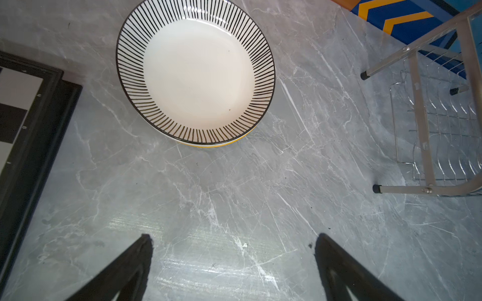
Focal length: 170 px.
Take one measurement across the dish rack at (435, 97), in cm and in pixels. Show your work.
Real size ≈ 23.9 cm
Opposite edges: (421, 36), (421, 194)
Apparent size = 194 - 36 = 158 px
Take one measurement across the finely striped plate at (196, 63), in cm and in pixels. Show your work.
Real size ≈ 20.0 cm
Opposite edges: (118, 73), (274, 73)
Apparent size = 274 - 118 = 156 px
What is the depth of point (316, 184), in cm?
30.4
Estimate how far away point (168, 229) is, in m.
0.232
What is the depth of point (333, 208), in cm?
30.6
